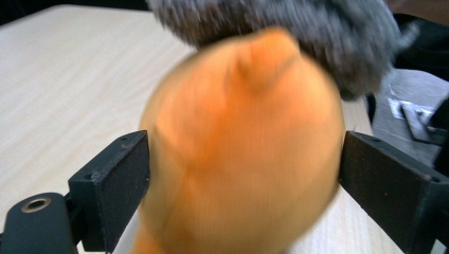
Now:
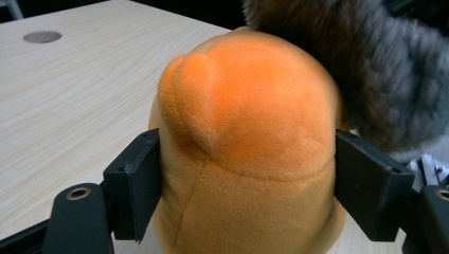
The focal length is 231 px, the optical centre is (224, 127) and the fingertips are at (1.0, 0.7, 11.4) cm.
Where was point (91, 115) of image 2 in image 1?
[39, 131]
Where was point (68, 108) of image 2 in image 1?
[11, 128]
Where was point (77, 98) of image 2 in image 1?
[21, 116]
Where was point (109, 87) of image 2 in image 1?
[56, 98]
